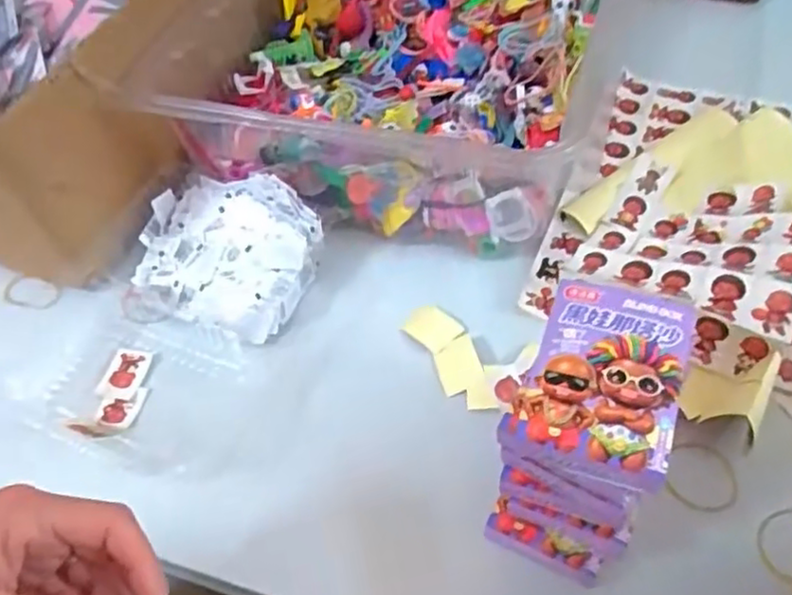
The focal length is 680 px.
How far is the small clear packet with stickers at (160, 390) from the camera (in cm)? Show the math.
Endpoints: (20, 419), (242, 347)
Physical size ≈ 16.7 cm
Apparent size = √((242 − 20)² + (419 − 347)²) = 233 px
Distance = focal length × physical size ÷ apparent size = 680 × 16.7 ÷ 233 = 48.7 cm
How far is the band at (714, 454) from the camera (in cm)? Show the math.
Endpoints: (665, 484), (738, 483)
Physical size ≈ 4.4 cm
Apparent size = √((738 − 665)² + (484 − 483)²) = 73 px
Distance = focal length × physical size ÷ apparent size = 680 × 4.4 ÷ 73 = 41.0 cm
